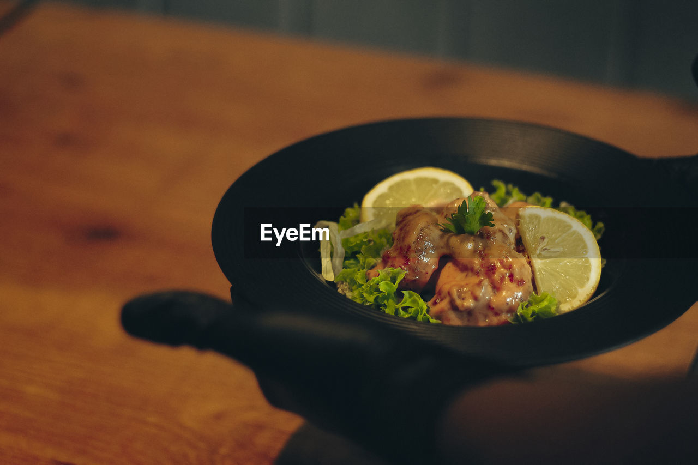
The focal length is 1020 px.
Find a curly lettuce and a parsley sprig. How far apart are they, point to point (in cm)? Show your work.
Curly lettuce: at (541, 200), depth: about 59.9 cm
Parsley sprig: at (468, 217), depth: about 52.2 cm
Gap in the image plane: about 5.3 cm
Depth gap = 59.9 - 52.2 = 7.7 cm
Straight-line distance = sqrt(gap in the image plane^2 + depth gap^2) = sqrt(5.3^2 + 7.7^2) = 9.3 cm
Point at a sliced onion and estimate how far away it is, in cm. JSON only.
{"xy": [325, 251], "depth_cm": 55.5}
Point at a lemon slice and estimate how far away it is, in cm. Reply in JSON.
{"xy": [413, 192], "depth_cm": 59.5}
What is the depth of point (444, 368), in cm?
44.9
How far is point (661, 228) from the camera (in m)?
0.551
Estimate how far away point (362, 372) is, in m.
0.433
